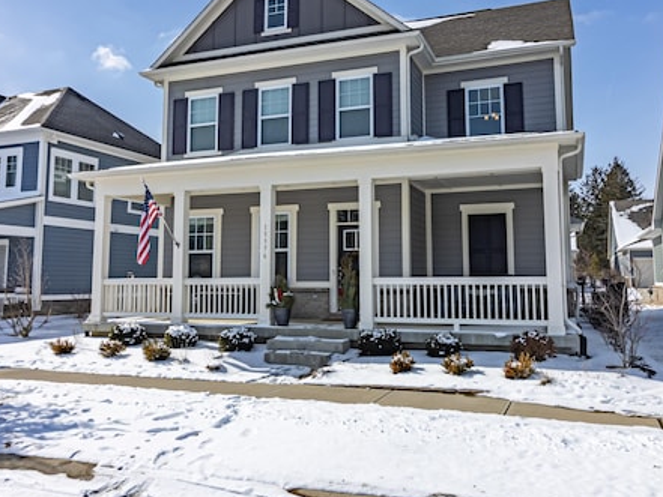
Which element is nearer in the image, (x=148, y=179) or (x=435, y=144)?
(x=435, y=144)

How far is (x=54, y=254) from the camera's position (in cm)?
1941

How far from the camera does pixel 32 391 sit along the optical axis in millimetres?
8160

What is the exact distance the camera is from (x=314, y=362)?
9705mm

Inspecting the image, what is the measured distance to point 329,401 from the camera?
729cm

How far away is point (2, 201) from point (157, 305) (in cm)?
841

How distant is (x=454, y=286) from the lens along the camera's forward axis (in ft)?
36.7

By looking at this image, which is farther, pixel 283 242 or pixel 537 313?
pixel 283 242

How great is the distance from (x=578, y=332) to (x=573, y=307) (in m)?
4.70

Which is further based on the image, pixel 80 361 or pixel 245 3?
pixel 245 3

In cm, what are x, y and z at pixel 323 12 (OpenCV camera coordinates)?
(-18, -577, 1380)

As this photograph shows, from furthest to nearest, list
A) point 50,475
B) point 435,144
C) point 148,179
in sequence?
point 148,179 > point 435,144 > point 50,475

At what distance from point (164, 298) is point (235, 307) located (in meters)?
1.75

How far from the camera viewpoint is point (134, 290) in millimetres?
13178

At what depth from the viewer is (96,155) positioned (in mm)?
20978

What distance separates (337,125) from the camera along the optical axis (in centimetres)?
1337

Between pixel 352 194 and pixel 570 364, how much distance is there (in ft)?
20.6

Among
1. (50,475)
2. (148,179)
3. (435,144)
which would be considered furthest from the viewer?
(148,179)

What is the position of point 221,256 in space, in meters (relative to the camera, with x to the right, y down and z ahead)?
(-2.79, 0.18, 14.68)

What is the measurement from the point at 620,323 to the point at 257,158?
717 cm

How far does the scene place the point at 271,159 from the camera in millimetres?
11434

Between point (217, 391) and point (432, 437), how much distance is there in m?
3.45

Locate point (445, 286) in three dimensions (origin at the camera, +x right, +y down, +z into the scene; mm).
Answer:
(2123, 693, 10660)
